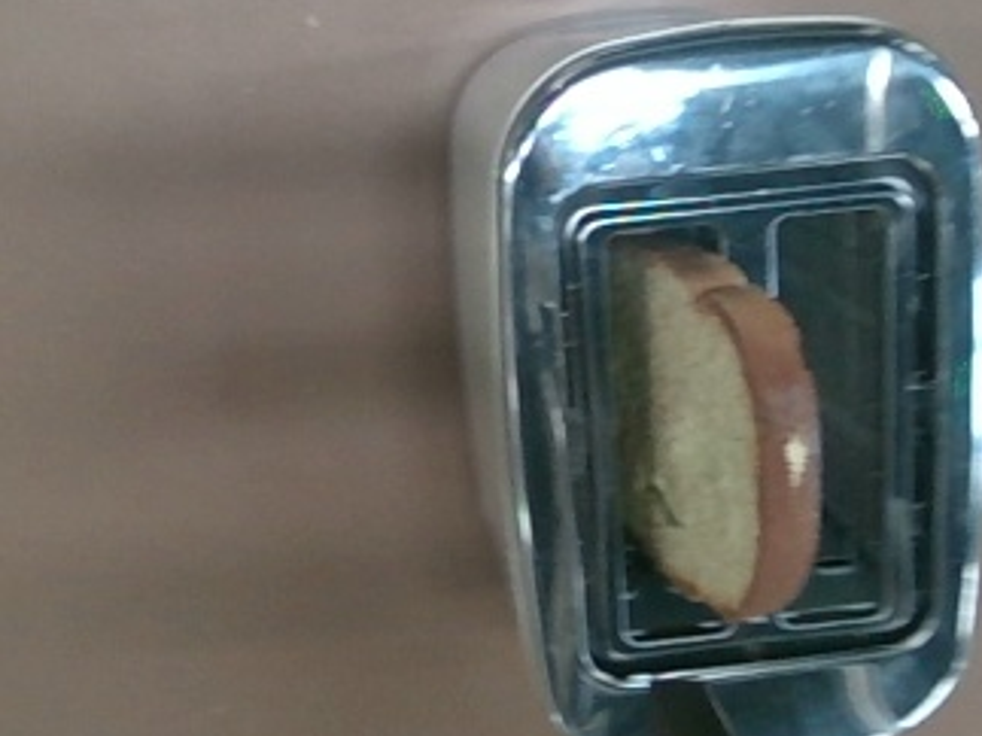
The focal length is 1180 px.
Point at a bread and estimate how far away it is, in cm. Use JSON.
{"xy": [709, 375], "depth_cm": 34.0}
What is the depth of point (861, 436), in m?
0.406
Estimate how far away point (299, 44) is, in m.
0.522
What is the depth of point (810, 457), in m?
0.319
